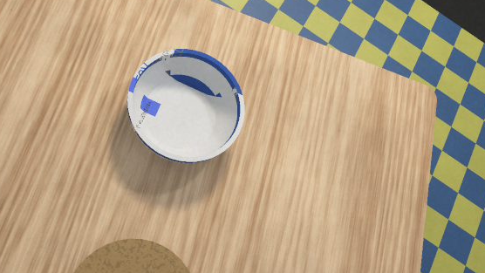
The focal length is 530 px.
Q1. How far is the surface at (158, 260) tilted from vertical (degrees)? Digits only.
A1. 90

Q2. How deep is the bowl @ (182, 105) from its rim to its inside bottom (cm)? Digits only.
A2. 2.8

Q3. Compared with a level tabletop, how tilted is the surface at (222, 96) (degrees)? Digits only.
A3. 55

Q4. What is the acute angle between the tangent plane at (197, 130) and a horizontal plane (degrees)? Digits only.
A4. 0

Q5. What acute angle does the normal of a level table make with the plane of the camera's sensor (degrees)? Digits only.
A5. 65

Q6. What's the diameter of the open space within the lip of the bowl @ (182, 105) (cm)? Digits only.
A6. 8.9

